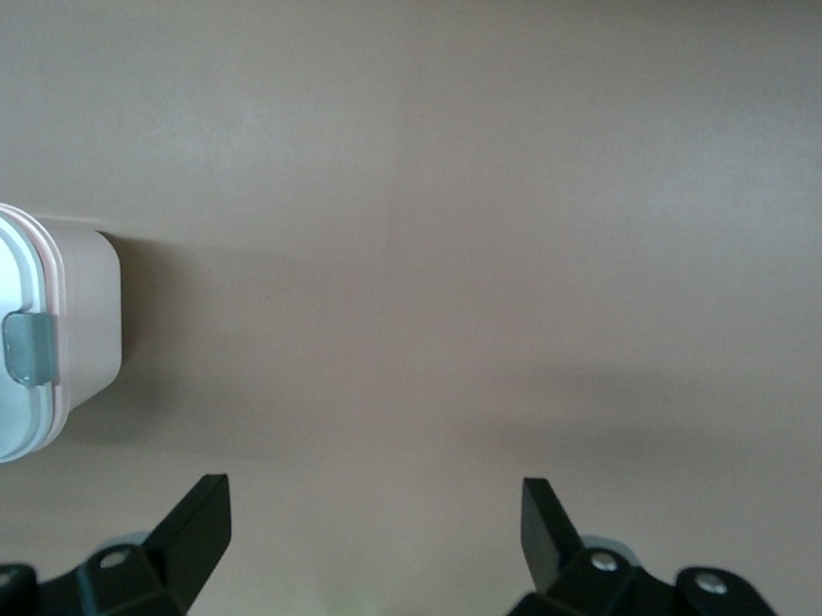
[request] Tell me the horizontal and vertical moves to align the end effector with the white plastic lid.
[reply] Needs 0.325 meters to the left and 0.013 meters up to point at the white plastic lid.
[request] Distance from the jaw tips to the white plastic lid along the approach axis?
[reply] 0.273 meters ahead.
